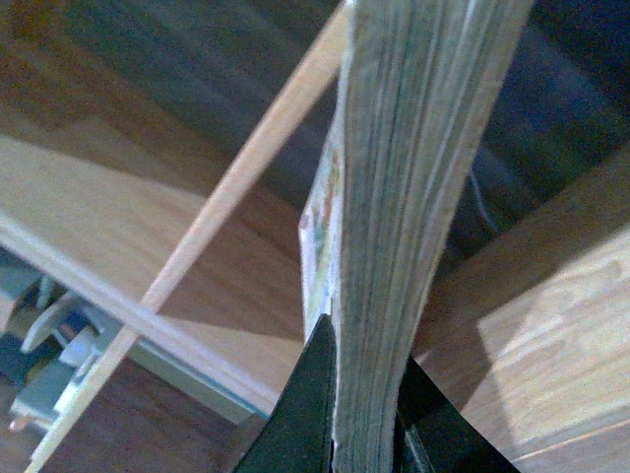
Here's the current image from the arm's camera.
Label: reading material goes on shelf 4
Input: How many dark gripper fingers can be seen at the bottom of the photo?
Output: Two
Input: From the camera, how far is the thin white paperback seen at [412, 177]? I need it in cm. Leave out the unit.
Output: 5.9
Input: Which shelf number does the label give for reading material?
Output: Shelf 4
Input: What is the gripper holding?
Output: A thin, pale book or booklet
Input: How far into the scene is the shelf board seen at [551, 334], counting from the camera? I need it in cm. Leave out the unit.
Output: 38.6
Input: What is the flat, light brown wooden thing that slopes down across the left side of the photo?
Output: A shelf board
